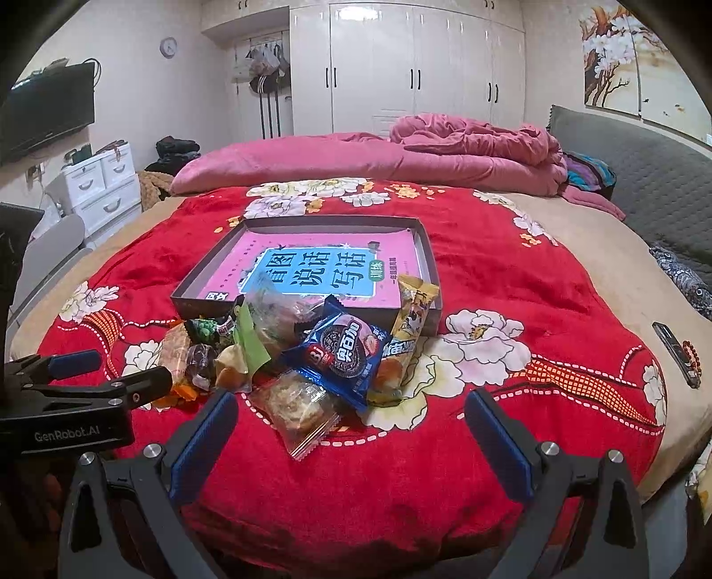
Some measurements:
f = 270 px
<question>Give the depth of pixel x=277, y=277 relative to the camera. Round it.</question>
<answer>about 34 cm</answer>
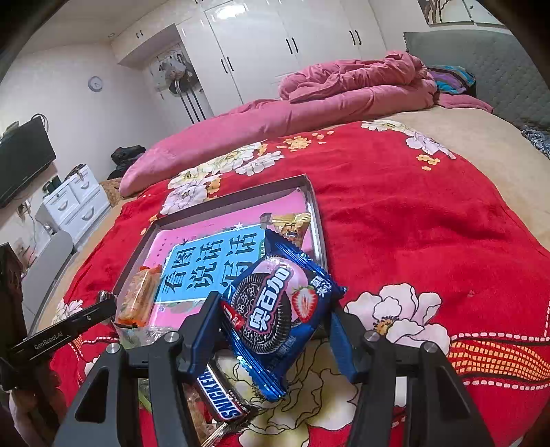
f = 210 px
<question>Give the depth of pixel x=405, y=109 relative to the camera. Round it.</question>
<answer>about 59 cm</answer>
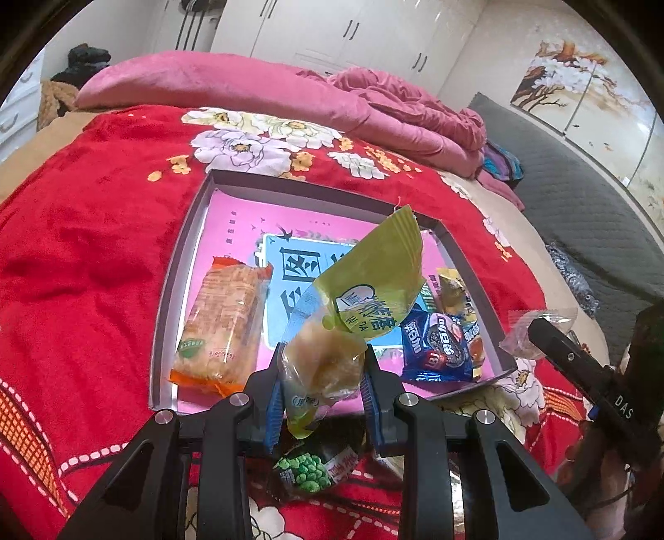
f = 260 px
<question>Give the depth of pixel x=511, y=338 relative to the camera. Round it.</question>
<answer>about 16 cm</answer>
